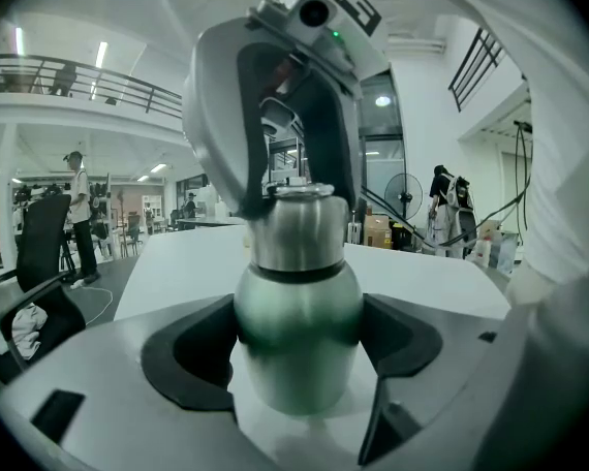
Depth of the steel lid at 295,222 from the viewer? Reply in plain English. The camera is separated from the steel lid at 295,222 by 6.3 cm.
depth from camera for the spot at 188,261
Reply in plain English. Relative to the camera, the spot at 188,261 sits at a depth of 34.6 cm.
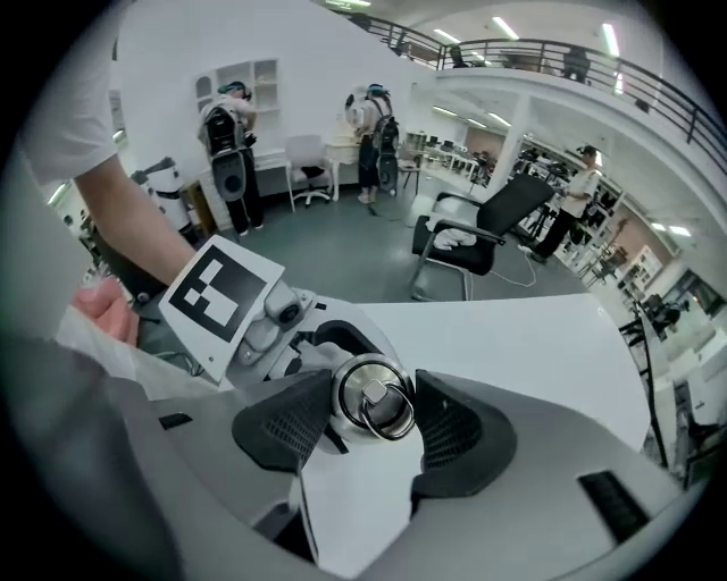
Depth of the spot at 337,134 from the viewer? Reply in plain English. The camera is separated from the spot at 337,134 by 169.2 cm.
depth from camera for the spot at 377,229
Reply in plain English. Relative to the camera, the spot at 377,229 sits at a depth of 188.0 cm.
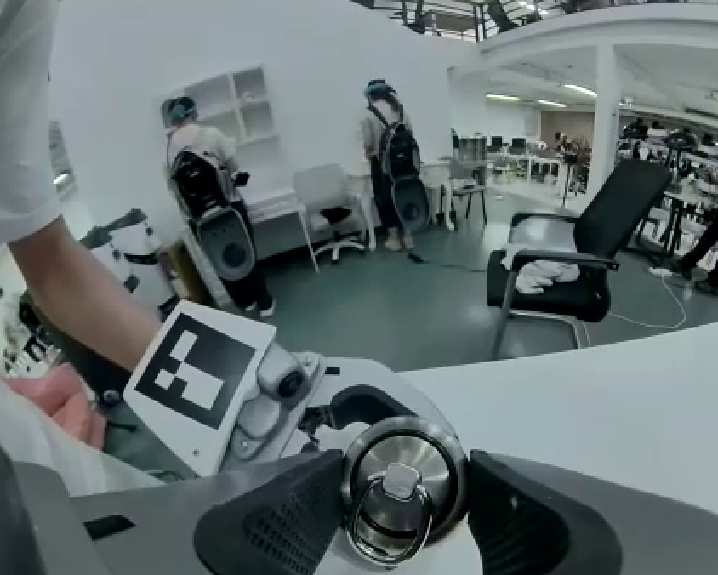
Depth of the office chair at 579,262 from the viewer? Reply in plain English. The camera is separated from the office chair at 579,262 by 63.8 cm.
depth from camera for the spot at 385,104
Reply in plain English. Relative to the camera, the spot at 385,104 sits at a depth of 199.2 cm.
